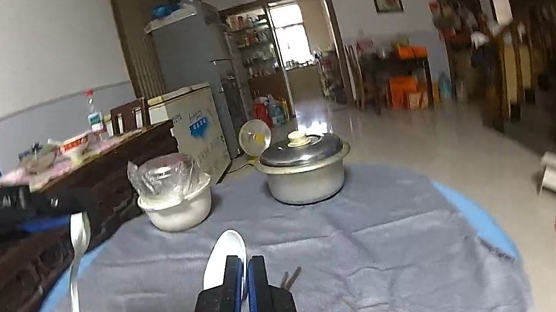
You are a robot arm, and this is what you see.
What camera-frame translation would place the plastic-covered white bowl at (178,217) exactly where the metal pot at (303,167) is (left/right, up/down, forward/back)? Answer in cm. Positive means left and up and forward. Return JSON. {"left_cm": -26.3, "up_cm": 10.6, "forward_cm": -5.7}
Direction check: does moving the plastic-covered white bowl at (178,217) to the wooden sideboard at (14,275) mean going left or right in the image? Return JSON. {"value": "left"}
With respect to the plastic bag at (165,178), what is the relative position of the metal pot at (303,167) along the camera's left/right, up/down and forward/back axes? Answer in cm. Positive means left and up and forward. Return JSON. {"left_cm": -28.8, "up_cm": 2.1, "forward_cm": -3.9}
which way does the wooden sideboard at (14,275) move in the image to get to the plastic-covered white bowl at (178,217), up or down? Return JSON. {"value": "up"}
